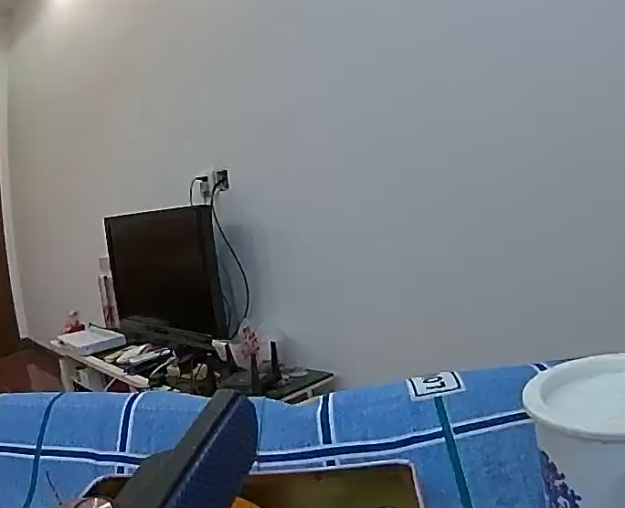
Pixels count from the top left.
[request] is pixel (403, 159) nearer to camera compared to pixel (105, 354)
Options: No | Yes
[reply] Yes
[request] Tell me the distance from the viewpoint to pixel (356, 207).
Options: 278 cm | 49 cm | 156 cm | 88 cm
[reply] 156 cm
[request] Along the viewing direction, how far away is pixel (527, 226)?
Options: 86 cm | 122 cm | 172 cm | 244 cm
[reply] 122 cm
[request] Is pixel (333, 54) more in the foreground than pixel (591, 314)?
Options: Yes | No
[reply] No
[request] Report the point-to-point distance between pixel (356, 207) and pixel (333, 54).
Options: 46 cm | 99 cm | 215 cm
[reply] 46 cm
[request] Pixel (609, 26) is how far from the camera?
Options: 167 cm | 101 cm
[reply] 101 cm
